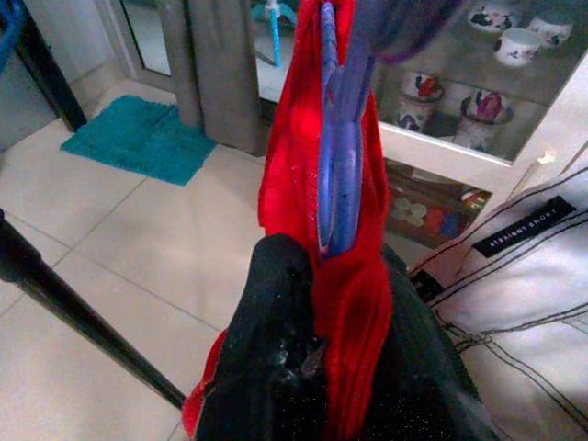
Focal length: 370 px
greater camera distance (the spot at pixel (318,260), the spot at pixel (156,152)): The spot at pixel (156,152).
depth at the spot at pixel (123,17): 1191 mm.
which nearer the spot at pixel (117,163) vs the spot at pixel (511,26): The spot at pixel (511,26).
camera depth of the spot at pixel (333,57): 104 mm.
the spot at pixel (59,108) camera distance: 1151 mm.
